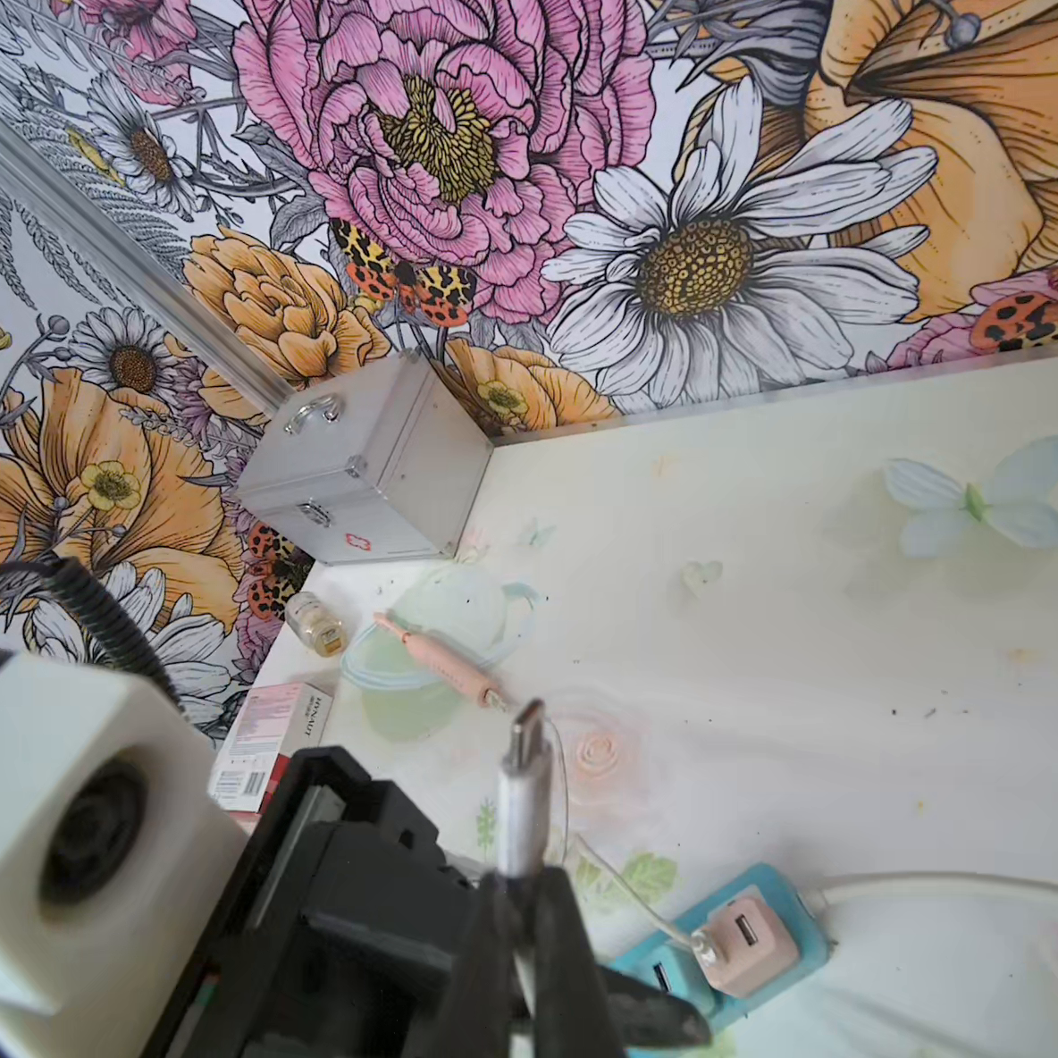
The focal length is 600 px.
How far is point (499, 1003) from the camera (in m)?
0.07
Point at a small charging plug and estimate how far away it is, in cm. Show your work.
Pixel: (754, 945)
Endpoints: (703, 974), (780, 921)
Span in pixels = √((780 - 703)² + (974 - 921)²) = 93 px
Real span ≈ 4.5 cm
Depth = focal length × real span / span in pixels = 600 × 4.5 / 93 = 29.0 cm
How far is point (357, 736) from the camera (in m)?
0.63
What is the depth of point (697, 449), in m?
0.57
